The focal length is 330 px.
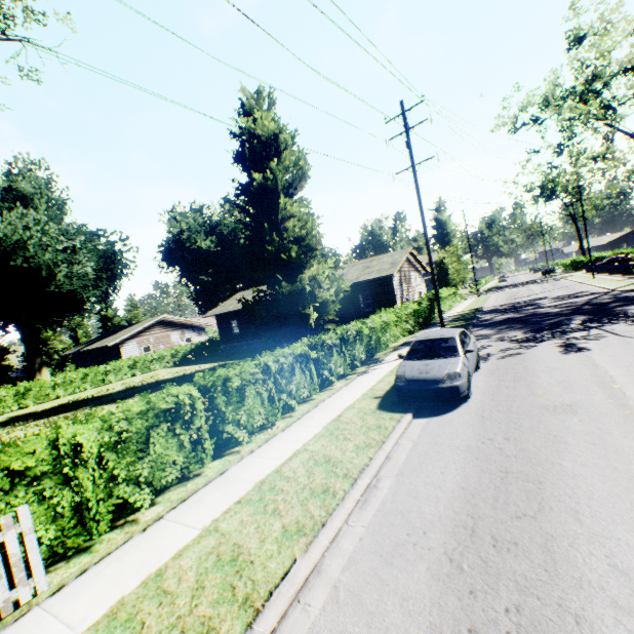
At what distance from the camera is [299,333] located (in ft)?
81.9

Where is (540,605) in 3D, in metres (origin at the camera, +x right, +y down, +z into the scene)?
(2.16, 2.79, 3.15)

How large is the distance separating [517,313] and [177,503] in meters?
23.9

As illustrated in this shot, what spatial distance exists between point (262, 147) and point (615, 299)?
25.5 metres

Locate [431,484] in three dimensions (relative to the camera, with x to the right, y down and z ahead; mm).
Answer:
(1894, 2776, 5410)

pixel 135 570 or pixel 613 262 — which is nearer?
pixel 135 570

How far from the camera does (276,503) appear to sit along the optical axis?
556 centimetres

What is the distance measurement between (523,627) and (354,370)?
1212 cm

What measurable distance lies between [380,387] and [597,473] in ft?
22.0

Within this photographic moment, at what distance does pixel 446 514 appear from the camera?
464 cm

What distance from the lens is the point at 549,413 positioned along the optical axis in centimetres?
706

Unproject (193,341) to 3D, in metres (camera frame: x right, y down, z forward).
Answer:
(-15.49, 3.01, 41.04)

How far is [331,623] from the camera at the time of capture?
3.39 metres

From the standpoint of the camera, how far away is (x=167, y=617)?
3.72m

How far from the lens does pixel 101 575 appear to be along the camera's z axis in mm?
4652

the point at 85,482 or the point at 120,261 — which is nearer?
the point at 85,482

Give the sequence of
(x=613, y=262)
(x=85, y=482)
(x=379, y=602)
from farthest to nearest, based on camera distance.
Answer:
(x=613, y=262) → (x=85, y=482) → (x=379, y=602)

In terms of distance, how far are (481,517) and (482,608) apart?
1.37 meters

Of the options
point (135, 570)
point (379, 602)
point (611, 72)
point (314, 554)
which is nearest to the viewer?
point (379, 602)

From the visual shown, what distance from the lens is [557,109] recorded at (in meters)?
30.2

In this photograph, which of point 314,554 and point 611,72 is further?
point 611,72

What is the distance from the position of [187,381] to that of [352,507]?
64.0 ft

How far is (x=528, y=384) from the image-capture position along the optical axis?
356 inches
